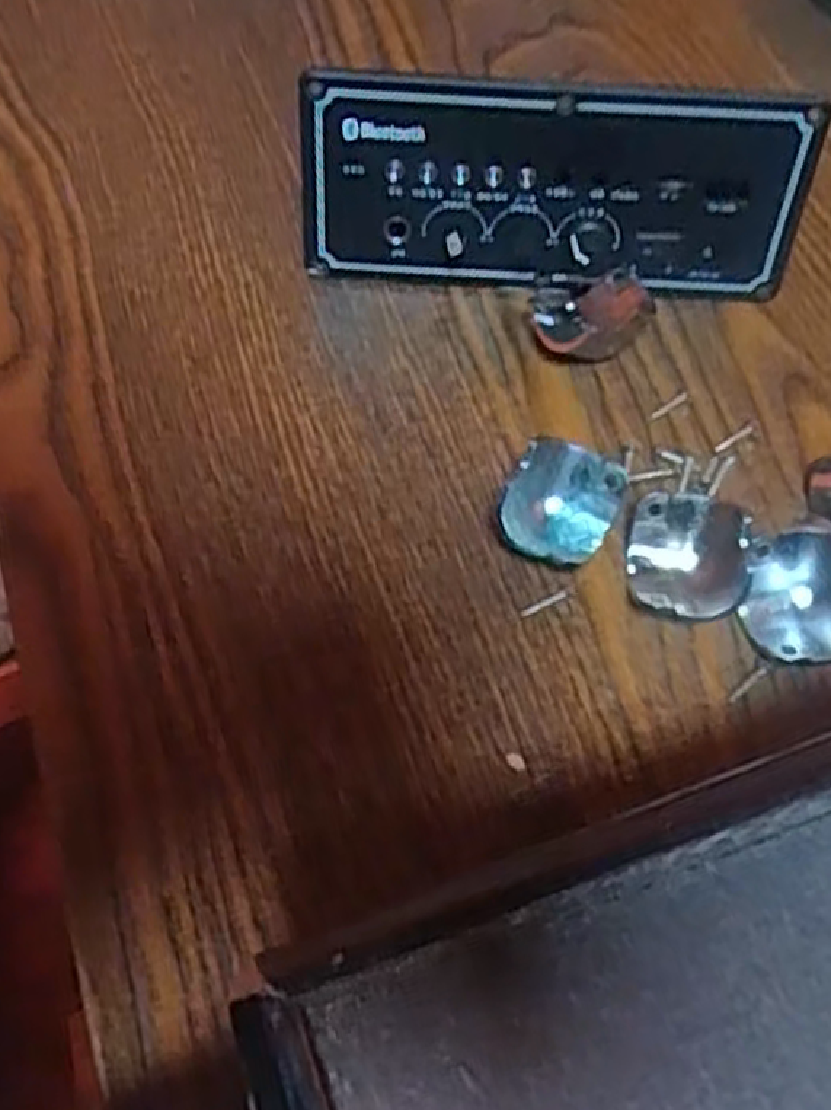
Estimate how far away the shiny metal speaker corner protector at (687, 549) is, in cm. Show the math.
Edge pixels: (687, 492), (687, 622)
Physical span ≈ 3.4 cm
Span in the image = 622 - 492 = 130 px
Focal length ≈ 1080 px
Distance from the camera = focal length × physical span / span in the image = 1080 × 3.4 / 130 = 28.2 cm
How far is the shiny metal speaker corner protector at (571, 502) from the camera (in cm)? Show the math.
Edge pixels: (579, 444), (545, 563)
Physical span ≈ 3.4 cm
Span in the image = √((579 - 545)² + (563 - 444)²) = 124 px
Distance from the camera = focal length × physical span / span in the image = 1080 × 3.4 / 124 = 29.6 cm
